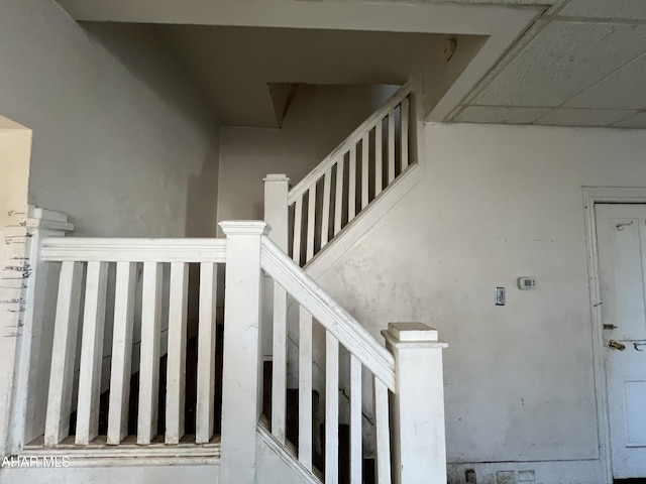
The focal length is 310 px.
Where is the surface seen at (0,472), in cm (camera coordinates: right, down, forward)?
(-112, 80, 108)

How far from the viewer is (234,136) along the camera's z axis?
3535mm

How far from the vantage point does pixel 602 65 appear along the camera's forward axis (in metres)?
1.62

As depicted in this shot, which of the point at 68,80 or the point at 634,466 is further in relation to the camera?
the point at 634,466

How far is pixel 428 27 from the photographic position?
1393 mm

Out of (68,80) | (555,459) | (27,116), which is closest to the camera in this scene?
(27,116)

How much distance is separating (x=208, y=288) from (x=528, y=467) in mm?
2483

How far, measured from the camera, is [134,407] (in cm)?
153

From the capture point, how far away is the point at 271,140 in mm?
3547

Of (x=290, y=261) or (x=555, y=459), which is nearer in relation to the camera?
(x=290, y=261)

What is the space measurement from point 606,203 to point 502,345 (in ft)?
4.49

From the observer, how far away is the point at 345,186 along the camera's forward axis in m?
2.57

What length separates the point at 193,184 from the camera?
2.79m

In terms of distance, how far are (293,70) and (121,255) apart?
1965 mm

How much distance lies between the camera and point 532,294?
227 centimetres

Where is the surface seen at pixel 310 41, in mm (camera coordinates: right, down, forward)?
(-89, -1407, 2182)

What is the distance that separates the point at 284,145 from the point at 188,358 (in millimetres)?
2415

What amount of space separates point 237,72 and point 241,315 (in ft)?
7.04

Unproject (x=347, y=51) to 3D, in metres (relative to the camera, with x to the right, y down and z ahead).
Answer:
(0.18, -1.39, 2.28)

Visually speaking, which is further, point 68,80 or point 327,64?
point 327,64

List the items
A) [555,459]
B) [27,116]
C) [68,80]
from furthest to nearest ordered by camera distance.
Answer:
[555,459], [68,80], [27,116]

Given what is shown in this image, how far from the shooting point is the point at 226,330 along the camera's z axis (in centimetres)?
117

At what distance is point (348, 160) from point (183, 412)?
6.55ft
